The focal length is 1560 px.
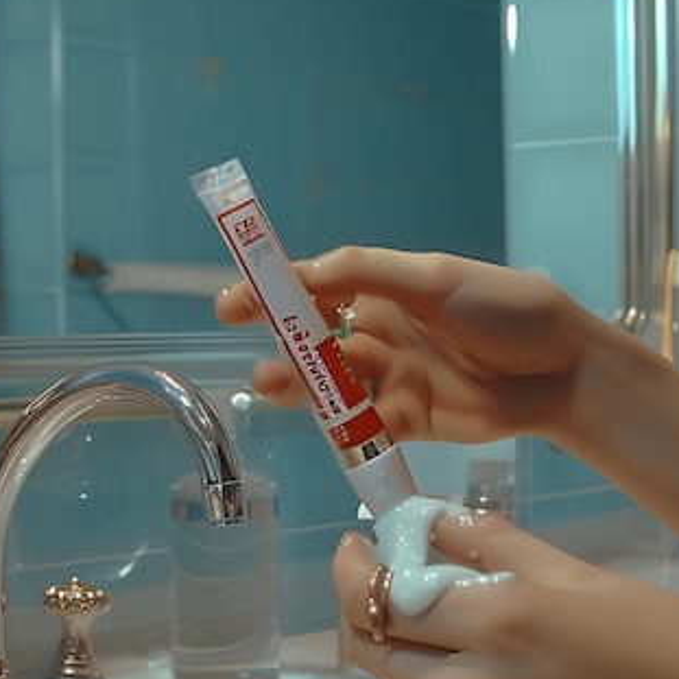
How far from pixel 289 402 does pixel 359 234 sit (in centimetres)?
40

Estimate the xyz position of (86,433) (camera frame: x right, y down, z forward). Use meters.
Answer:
(-0.14, 0.05, 0.87)

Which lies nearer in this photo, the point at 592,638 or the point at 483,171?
the point at 592,638

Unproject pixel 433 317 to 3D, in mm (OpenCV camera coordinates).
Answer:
(42, -10, 692)

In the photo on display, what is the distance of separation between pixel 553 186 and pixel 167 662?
21.1 inches

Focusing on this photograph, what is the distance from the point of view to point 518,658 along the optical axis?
1.62 ft

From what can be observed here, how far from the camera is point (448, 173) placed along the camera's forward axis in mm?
1110

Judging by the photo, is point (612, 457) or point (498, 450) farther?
point (498, 450)

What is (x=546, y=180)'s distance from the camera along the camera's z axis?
4.00 feet

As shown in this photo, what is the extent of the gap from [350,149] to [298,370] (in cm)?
45

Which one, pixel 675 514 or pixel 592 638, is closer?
pixel 592 638

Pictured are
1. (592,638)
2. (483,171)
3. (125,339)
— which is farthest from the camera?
(483,171)

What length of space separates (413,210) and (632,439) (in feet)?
1.22

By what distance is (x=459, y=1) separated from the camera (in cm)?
113

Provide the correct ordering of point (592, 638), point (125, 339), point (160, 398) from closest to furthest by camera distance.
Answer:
point (592, 638), point (160, 398), point (125, 339)

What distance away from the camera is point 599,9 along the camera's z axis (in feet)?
4.19

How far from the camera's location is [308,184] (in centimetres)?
100

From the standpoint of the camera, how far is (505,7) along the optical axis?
3.90ft

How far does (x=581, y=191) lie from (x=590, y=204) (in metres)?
0.02

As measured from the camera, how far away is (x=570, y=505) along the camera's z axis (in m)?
1.22

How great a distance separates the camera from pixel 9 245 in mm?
817

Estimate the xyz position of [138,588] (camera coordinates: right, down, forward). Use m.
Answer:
(-0.12, 0.14, 0.90)

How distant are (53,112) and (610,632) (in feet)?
1.57
